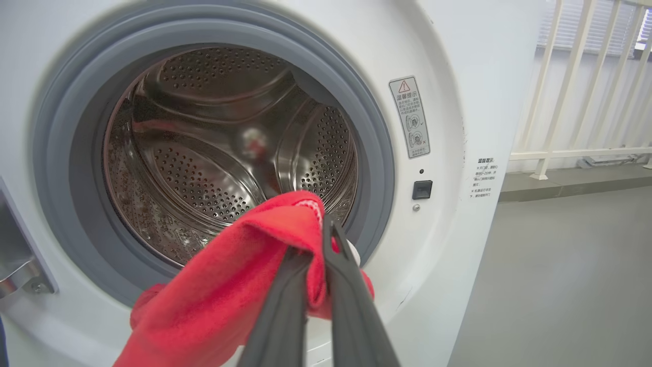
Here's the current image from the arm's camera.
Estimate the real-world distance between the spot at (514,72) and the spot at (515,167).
1666 millimetres

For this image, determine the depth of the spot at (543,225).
1111 millimetres

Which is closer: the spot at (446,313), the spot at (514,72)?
the spot at (514,72)

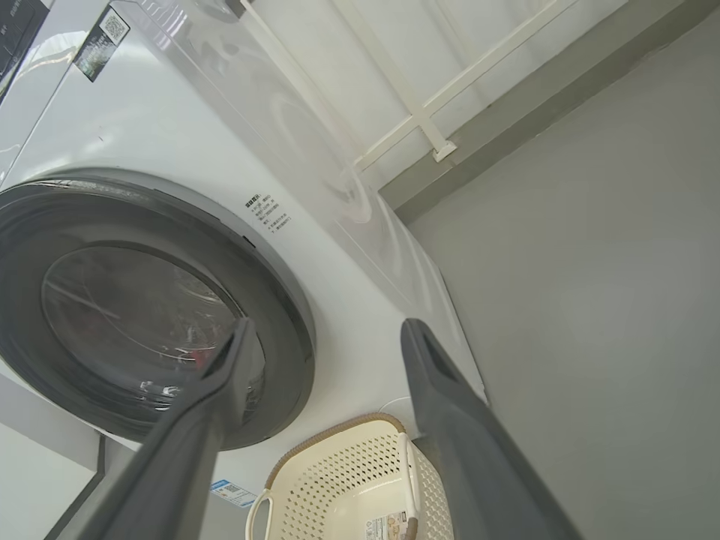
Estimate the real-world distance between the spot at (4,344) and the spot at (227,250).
385 millimetres

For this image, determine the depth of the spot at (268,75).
606 millimetres

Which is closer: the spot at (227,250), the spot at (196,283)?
the spot at (227,250)

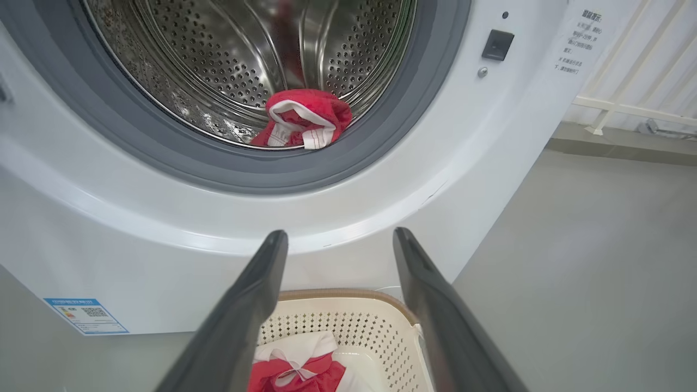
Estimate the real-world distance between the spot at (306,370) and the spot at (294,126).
336 millimetres

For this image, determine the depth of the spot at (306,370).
379 millimetres

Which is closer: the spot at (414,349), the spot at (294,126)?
the spot at (294,126)

